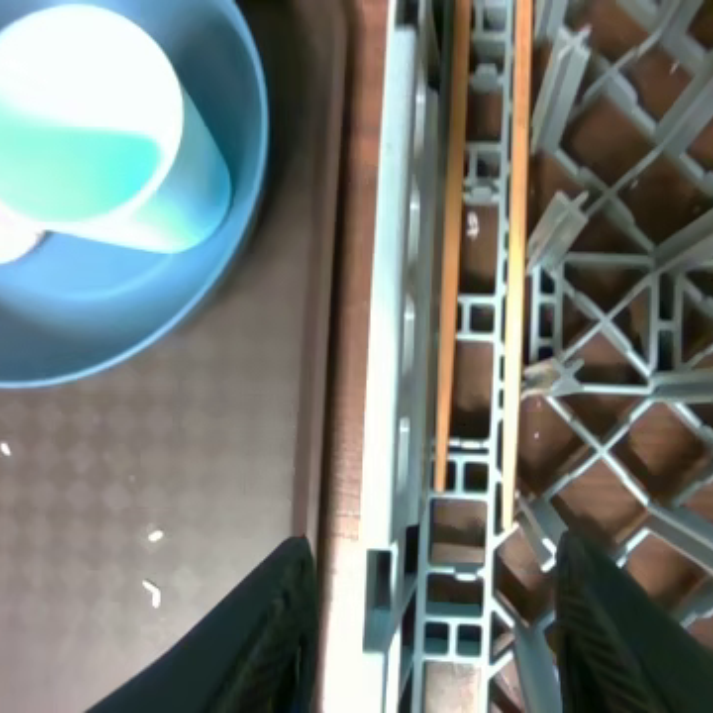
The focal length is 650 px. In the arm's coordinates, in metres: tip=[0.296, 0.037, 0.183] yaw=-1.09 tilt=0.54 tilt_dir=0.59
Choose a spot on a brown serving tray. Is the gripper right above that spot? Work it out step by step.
Brown serving tray: at (4, 488)
Going straight down, the gripper lands at: (448, 483)
Offset right in the picture ≈ -0.206 m
Offset up in the picture ≈ -0.008 m
Picture right, in the arm's axes = (cos(yaw), sin(yaw)) = (cos(-1.09), sin(-1.09)) = (0.462, -0.887)
Picture up, in the arm's axes = (-sin(yaw), cos(yaw)) = (0.887, 0.462)
Move = offset right * picture right + offset up * picture up = -0.206 * (0.462, -0.887) + (-0.008) * (0.887, 0.462) = (-0.102, 0.179) m
Goal = tip + move = (0.296, 0.037) + (-0.102, 0.179) = (0.194, 0.216) m
Distance to move = sqrt((-0.102)^2 + 0.179^2) = 0.206 m
Lined up (within 0.02 m)? 0.206 >= 0.02, so no
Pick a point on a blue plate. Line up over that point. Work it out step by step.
Blue plate: at (26, 323)
Going straight down, the gripper lands at: (448, 483)
Offset right in the picture ≈ -0.195 m
Offset up in the picture ≈ 0.068 m
Picture right, in the arm's axes = (cos(yaw), sin(yaw)) = (cos(-1.09), sin(-1.09)) = (0.462, -0.887)
Picture up, in the arm's axes = (-sin(yaw), cos(yaw)) = (0.887, 0.462)
Move = offset right * picture right + offset up * picture up = -0.195 * (0.462, -0.887) + 0.068 * (0.887, 0.462) = (-0.030, 0.204) m
Goal = tip + move = (0.296, 0.037) + (-0.030, 0.204) = (0.266, 0.241) m
Distance to move = sqrt((-0.030)^2 + 0.204^2) = 0.206 m
Lined up before the move (within 0.02 m)? 0.206 >= 0.02, so no
